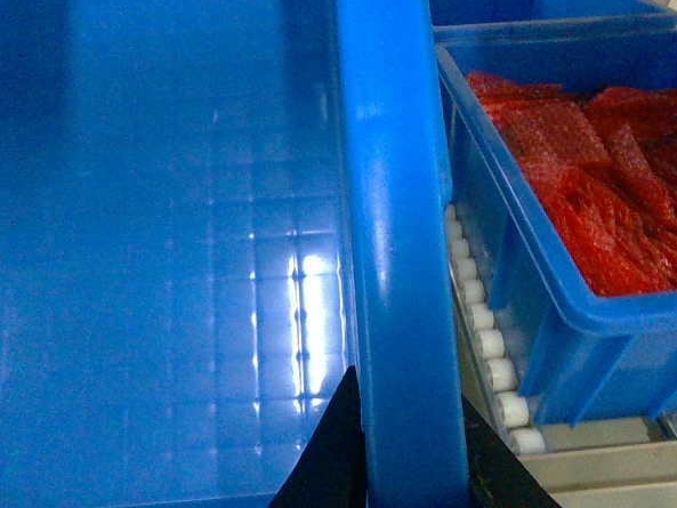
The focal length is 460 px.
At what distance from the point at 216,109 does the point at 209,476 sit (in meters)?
0.188

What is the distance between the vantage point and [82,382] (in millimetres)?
227

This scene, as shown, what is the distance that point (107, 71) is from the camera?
254 millimetres

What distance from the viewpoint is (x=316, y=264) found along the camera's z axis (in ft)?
0.767

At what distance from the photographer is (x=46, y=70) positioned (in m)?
0.254

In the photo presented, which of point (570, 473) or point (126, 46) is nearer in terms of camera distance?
point (126, 46)

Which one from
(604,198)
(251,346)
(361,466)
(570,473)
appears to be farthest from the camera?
(604,198)

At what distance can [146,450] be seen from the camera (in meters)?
0.218

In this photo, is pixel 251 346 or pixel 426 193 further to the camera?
pixel 251 346

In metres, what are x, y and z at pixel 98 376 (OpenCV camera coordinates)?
(-0.119, 0.061, 0.227)

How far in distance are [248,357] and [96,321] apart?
0.080m

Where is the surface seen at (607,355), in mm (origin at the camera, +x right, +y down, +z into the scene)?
(184, 69, 300)

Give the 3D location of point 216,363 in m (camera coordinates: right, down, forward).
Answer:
(-0.060, 0.054, 0.225)

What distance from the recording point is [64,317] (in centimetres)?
23.4

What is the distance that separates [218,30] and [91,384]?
0.197 metres

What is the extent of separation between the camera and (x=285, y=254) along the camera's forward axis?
0.776 ft

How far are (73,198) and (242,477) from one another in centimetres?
16.8

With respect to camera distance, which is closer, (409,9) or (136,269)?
(409,9)

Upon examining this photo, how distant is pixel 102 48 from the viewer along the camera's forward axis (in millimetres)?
256

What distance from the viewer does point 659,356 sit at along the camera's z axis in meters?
0.304

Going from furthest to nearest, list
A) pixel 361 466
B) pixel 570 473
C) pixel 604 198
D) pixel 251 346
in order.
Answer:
pixel 604 198
pixel 570 473
pixel 251 346
pixel 361 466

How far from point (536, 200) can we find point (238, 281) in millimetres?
243

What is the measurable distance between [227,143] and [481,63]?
51.6 cm
